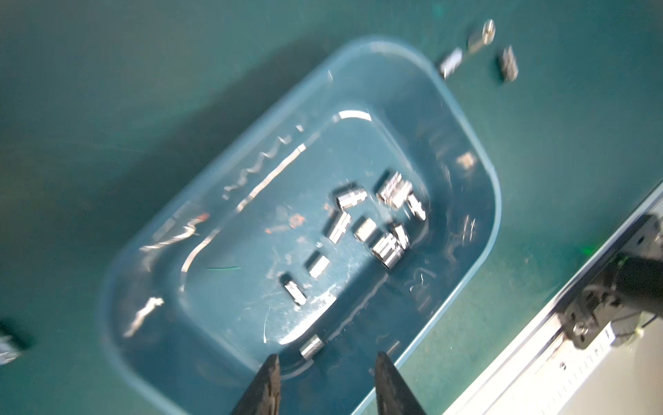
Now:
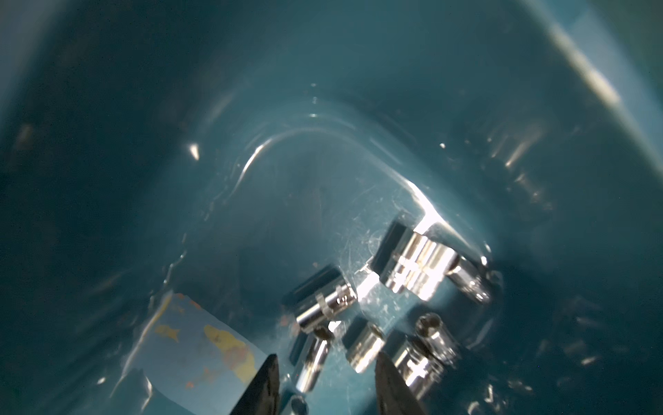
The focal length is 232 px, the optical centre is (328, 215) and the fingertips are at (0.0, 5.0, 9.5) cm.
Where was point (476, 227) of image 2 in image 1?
[422, 178]
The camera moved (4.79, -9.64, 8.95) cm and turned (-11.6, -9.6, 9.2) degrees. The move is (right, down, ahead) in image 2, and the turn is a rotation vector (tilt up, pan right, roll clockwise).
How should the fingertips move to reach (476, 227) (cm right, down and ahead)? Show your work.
Match in image 1: (422, 178)
Lens distortion: small
Without the rotation = (422, 178) rotated by (11.6, 9.6, -9.2) degrees = (467, 101)
Shift in y = 101 - 227 = -126 px
Pixels from centre = 101 - 215 = -114 px
Depth = (focal length * move down - pixels from centre * move ahead) / shift = (232 * (-9.64) - (-114) * 8.95) / (-126) = (-2236.48 - (-1020.3)) / (-126) = -1216.18 / (-126) = 9.7 cm
Right of the camera = (x - centre x) * depth / focal length = (476 - 328) * 9.7 / 232 = 6.2 cm
Down from the camera = (y - centre y) * depth / focal length = (227 - 215) * 9.7 / 232 = 0.5 cm
Offset = (right, down, depth) - fingertips = (6.2, 0.5, 9.7) - (0.0, 5.0, 9.5) = (6.2, -4.5, 0.2) cm
Between the fingers? no
